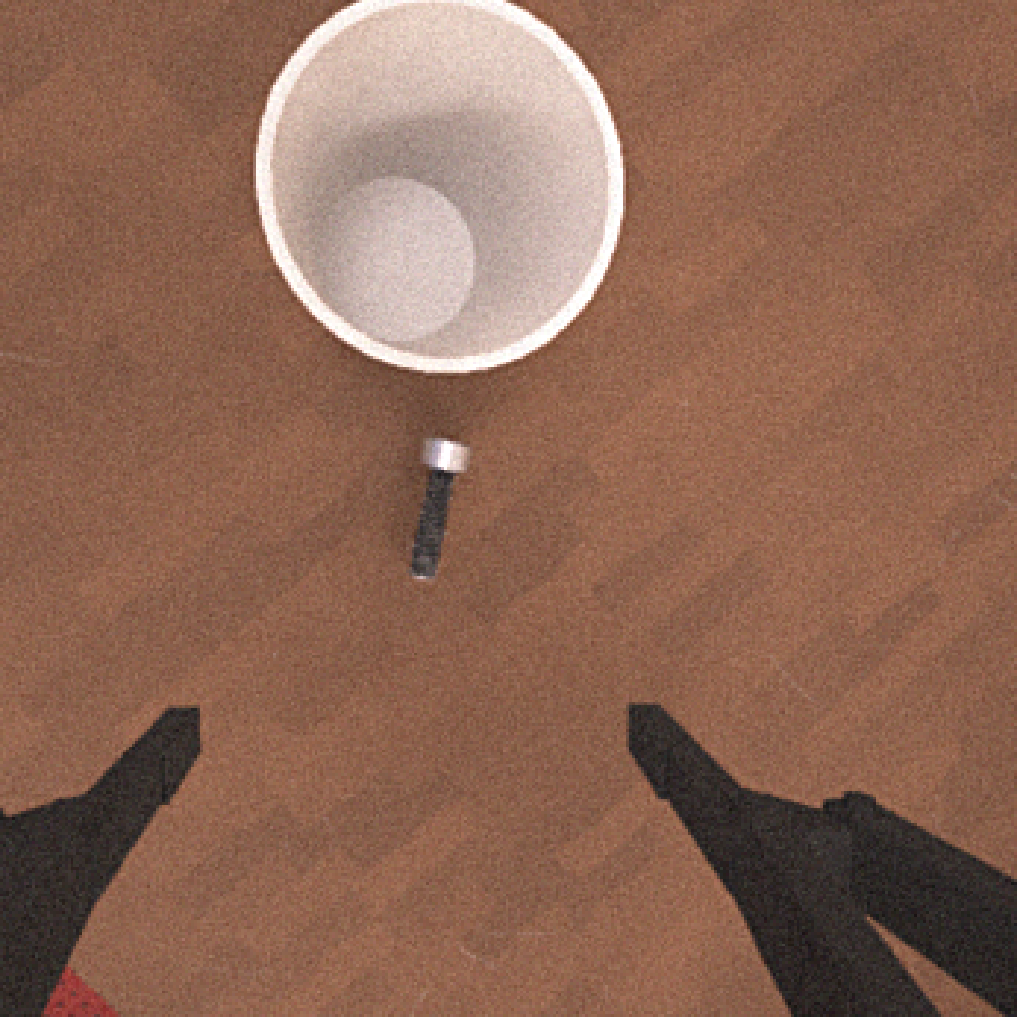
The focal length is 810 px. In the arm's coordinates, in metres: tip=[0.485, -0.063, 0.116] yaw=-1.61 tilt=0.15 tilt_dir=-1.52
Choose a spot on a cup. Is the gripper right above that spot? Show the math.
Cup: at (439, 177)
Where the gripper would land: (369, 618)
Offset right in the picture ≈ 0.022 m
Offset up in the picture ≈ 0.137 m
Picture right, in the arm's axes = (cos(yaw), sin(yaw)) = (cos(-1.61), sin(-1.61)) = (-0.039, -0.999)
Picture up, in the arm's axes = (-sin(yaw), cos(yaw)) = (0.999, -0.039)
Move = offset right * picture right + offset up * picture up = 0.022 * (-0.039, -0.999) + 0.137 * (0.999, -0.039) = (0.136, -0.027) m
New position = tip + move = (0.485, -0.063) + (0.136, -0.027) = (0.621, -0.090) m
Length of the move = sqrt(0.136^2 + (-0.027)^2) = 0.139 m
Lined up (within 0.02 m)? 0.139 >= 0.02, so no
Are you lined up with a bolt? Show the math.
Bolt: at (436, 501)
Where the gripper would land: (369, 618)
Offset right in the picture ≈ 0.020 m
Offset up in the picture ≈ 0.040 m
Picture right, in the arm's axes = (cos(yaw), sin(yaw)) = (cos(-1.61), sin(-1.61)) = (-0.039, -0.999)
Picture up, in the arm's axes = (-sin(yaw), cos(yaw)) = (0.999, -0.039)
Move = offset right * picture right + offset up * picture up = 0.020 * (-0.039, -0.999) + 0.040 * (0.999, -0.039) = (0.039, -0.022) m
New position = tip + move = (0.485, -0.063) + (0.039, -0.022) = (0.524, -0.085) m
Length of the move = sqrt(0.039^2 + (-0.022)^2) = 0.045 m
Lined up (within 0.02 m)? 0.045 >= 0.02, so no
